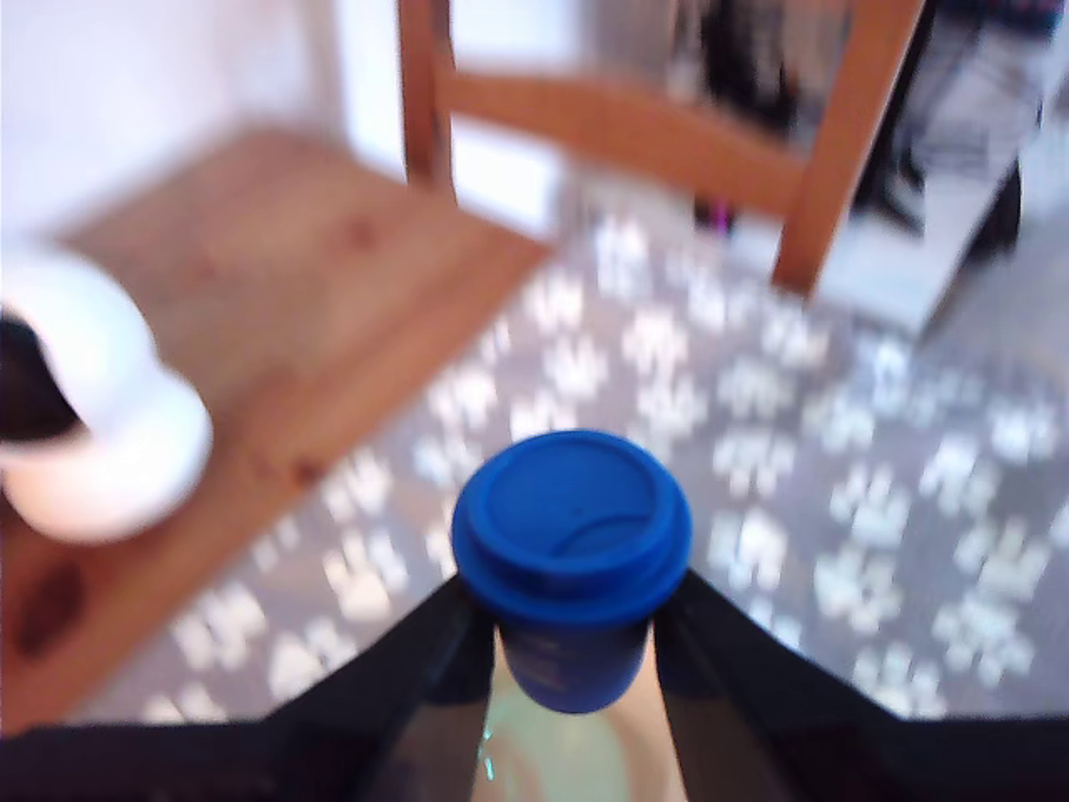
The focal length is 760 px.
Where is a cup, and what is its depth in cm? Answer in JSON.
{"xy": [573, 522], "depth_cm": 10.0}
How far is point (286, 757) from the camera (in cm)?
5.6
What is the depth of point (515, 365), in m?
0.348
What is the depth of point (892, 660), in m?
0.264
